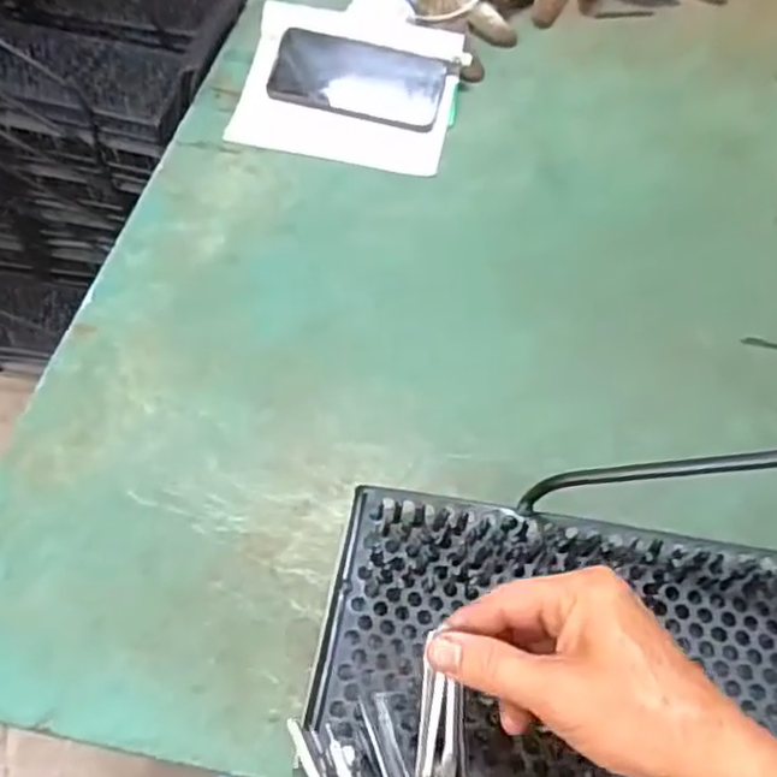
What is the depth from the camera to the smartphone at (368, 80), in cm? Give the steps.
Edge pixels: (274, 60), (441, 98)
Physical span parallel to the image plane ≈ 16.5 cm
Apparent span = sqrt((441 - 274)^2 + (98 - 60)^2) = 171 px
Focal length ≈ 760 px
Distance = focal length * physical span / apparent span = 760 * 16.5 / 171 = 73.3 cm
